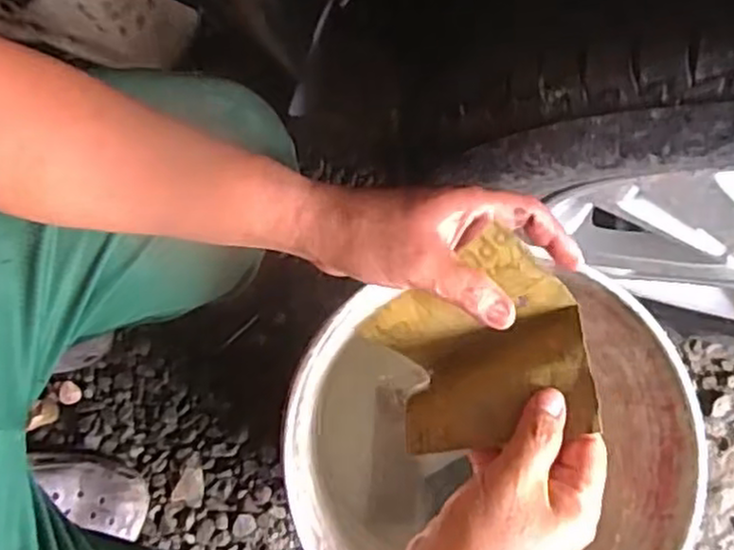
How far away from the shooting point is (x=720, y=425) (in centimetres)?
82.1

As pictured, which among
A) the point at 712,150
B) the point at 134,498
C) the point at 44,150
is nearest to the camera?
the point at 712,150

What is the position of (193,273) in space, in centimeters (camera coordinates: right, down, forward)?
(-12.3, -0.1, 51.2)

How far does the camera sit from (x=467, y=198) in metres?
0.410

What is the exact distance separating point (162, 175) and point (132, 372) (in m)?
0.461

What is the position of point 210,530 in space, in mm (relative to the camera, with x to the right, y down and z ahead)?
(-168, 275, 780)

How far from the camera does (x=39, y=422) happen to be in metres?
0.790

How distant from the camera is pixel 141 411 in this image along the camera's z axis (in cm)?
80.1

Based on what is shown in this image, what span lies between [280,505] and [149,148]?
19.73 inches

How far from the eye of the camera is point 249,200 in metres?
0.404

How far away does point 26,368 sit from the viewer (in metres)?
0.457

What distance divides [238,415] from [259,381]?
43 mm

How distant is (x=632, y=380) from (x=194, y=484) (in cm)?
46.9

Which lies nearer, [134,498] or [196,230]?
[196,230]

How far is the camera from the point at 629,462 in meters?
0.596

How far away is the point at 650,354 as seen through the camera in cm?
54.4

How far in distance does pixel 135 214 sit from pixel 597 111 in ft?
0.828

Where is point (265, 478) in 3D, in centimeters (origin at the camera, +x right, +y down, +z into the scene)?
(-11.0, 22.1, 78.7)

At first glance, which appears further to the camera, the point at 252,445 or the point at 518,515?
the point at 252,445

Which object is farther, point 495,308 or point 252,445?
point 252,445

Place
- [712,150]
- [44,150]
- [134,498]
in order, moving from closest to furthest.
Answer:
1. [712,150]
2. [44,150]
3. [134,498]

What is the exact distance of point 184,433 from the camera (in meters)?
0.795

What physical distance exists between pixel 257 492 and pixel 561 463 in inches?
18.52
